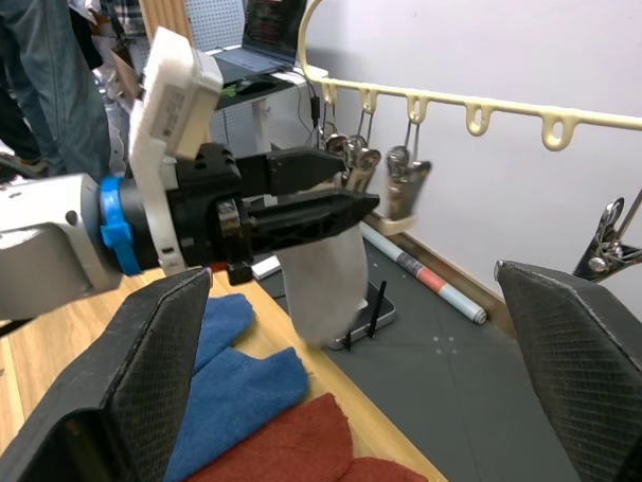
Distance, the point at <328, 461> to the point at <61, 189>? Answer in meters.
Approximately 0.247 meters
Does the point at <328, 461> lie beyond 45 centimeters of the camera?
No
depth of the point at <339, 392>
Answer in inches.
Approximately 13.6 inches
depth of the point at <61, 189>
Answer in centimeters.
Approximately 19.0 centimeters
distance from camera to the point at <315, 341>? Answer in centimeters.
Approximately 34.6 centimeters
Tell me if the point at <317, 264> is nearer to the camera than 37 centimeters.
Yes
